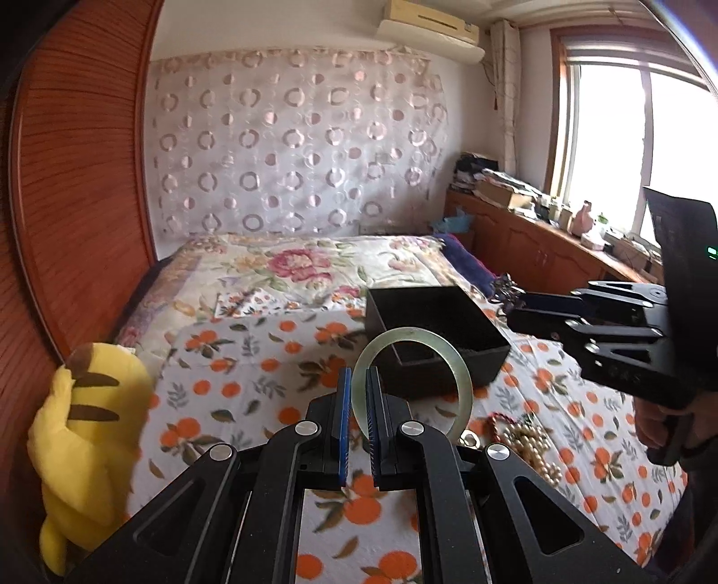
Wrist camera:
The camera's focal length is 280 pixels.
What's the camera's distance to the black open box located at (435,308)? Reply in plain English.
The z-distance from the camera to the black open box located at (435,308) is 13.9in.

What's the camera's distance to the orange-print bedspread located at (251,360)? Reply in plain English.
The z-distance from the camera to the orange-print bedspread located at (251,360) is 11.5in.

What's the camera's distance to the spot at (395,81)? Reply in plain English.
The z-distance from the camera to the spot at (395,81) is 61.4in.

What's the camera's distance to the spot at (331,85)? Reply in plain English.
The z-distance from the camera to the spot at (331,85) is 59.0in.

